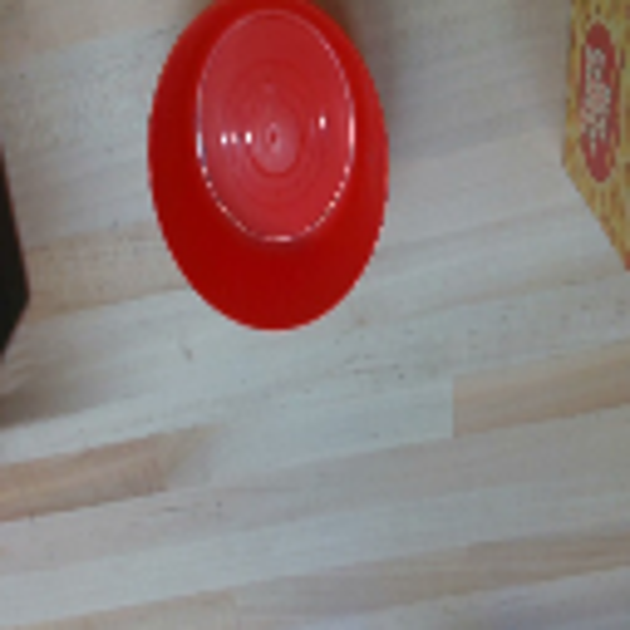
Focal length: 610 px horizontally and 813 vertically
- I'd like to know which is nearer the camera: the box at [598, 125] or the point at [302, 189].
- the box at [598, 125]
- Checking: how far is the red bowl at [273, 159] from my camera right now?
- about 359 millimetres
- When you look at this picture and think about how far things are from the camera, which would you say is nearer, the point at [91, 415] or the point at [548, 46]?
- the point at [548, 46]
- Which is at less depth: the point at [223, 105] or the point at [415, 391]?
- the point at [223, 105]
- From this vantage point, how far off is the point at [238, 415]?
- about 425 millimetres
- How far into the scene is the point at [95, 292], counting from the camera?
- about 395 millimetres
